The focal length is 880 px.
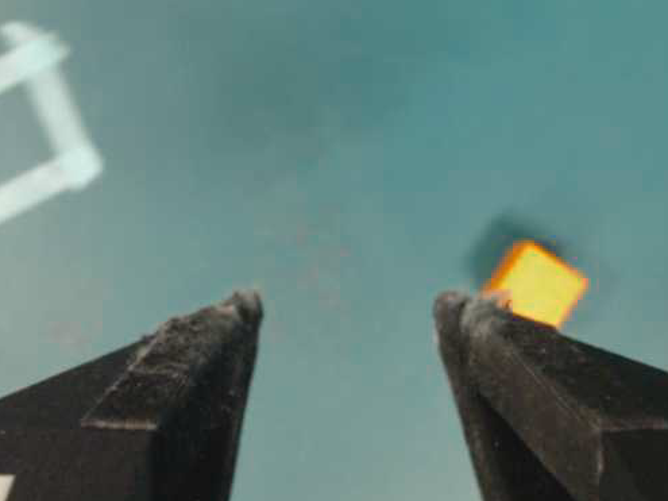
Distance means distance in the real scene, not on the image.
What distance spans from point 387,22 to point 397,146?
0.045 m

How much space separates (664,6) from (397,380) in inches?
6.41

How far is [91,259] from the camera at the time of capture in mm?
319

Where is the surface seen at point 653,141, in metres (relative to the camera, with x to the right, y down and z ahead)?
(0.115, -0.039, 0.319)

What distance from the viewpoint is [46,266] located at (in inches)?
12.49

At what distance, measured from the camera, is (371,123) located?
323 millimetres

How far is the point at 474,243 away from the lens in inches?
12.57

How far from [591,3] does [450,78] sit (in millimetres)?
56

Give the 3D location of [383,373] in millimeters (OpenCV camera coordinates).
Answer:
(18, 45, 322)

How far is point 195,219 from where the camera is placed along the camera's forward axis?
1.057 ft

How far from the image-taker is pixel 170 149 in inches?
12.66

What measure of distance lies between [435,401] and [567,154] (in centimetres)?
10.1

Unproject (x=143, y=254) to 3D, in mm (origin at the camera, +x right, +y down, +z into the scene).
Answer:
(-70, 1, 320)

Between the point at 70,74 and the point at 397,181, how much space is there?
0.407 feet

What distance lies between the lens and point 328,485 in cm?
32.5

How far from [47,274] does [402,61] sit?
0.495ft

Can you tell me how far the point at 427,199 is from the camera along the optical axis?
1.058 feet

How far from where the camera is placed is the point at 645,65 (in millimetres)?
316
